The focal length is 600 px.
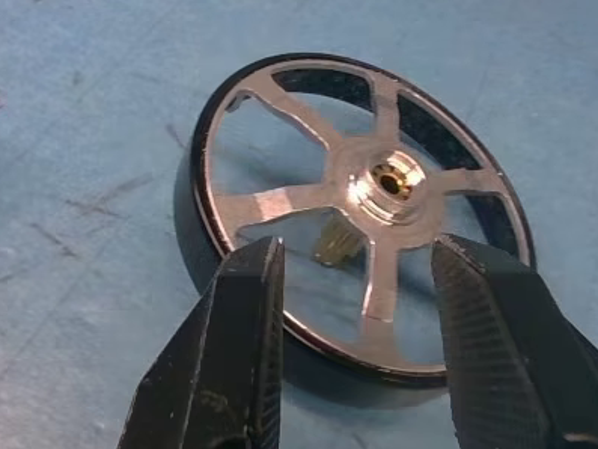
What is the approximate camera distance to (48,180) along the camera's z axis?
15.6cm

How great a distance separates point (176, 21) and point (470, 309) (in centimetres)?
15.1

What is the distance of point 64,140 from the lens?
16.3 cm

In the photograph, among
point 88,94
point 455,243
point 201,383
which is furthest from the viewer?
point 88,94

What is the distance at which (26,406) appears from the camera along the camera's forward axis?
126 mm

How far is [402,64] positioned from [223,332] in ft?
0.49

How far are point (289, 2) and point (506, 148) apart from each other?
0.298ft

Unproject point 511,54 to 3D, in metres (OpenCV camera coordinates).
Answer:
(0.075, -0.060, 0.208)

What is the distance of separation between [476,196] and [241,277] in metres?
0.10

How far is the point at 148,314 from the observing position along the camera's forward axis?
0.462ft

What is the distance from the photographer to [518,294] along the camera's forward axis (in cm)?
7.7

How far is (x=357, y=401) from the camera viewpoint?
119 millimetres

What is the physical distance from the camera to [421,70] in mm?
197

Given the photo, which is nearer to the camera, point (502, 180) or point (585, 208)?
point (502, 180)

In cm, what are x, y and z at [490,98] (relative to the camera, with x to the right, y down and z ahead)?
(6.3, -4.2, 19.4)

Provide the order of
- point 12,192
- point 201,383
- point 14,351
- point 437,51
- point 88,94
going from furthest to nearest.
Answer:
point 437,51
point 88,94
point 12,192
point 14,351
point 201,383

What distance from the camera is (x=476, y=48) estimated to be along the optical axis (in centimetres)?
20.7

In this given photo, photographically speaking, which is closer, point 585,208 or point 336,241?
point 336,241

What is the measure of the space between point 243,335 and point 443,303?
0.04 meters

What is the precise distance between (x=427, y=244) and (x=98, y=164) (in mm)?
91

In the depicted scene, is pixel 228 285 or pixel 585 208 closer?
pixel 228 285

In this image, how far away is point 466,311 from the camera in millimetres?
85

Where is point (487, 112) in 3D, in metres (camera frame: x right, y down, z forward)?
(0.061, -0.036, 0.191)
